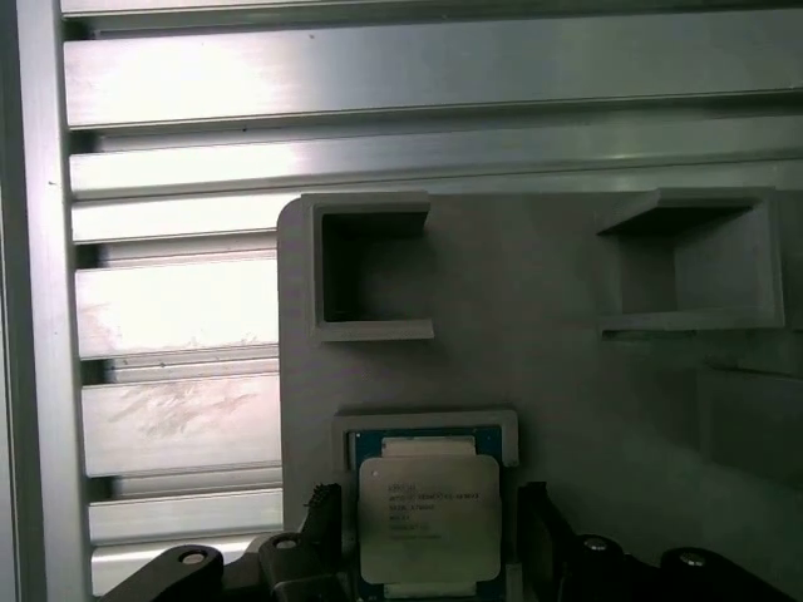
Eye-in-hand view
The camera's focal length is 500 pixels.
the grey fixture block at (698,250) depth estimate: 15.6 cm
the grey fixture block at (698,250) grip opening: 4.6 cm
